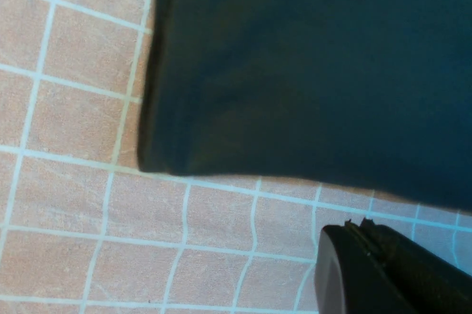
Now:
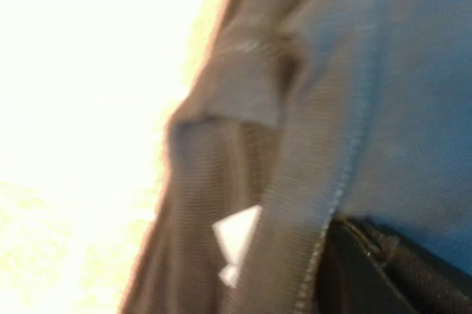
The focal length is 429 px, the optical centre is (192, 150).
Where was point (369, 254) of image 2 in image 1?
on the gripper
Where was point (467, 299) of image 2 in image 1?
on the gripper
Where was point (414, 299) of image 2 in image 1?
on the gripper
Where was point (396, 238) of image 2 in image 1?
on the gripper
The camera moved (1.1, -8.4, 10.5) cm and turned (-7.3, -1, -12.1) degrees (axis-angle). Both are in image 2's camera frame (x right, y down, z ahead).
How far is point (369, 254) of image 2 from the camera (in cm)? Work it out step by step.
In image 1: it moves with the camera, so can't triangulate
Depth ~ 9.9 cm
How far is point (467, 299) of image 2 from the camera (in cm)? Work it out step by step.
In image 1: it moves with the camera, so can't triangulate
Depth ~ 8.4 cm
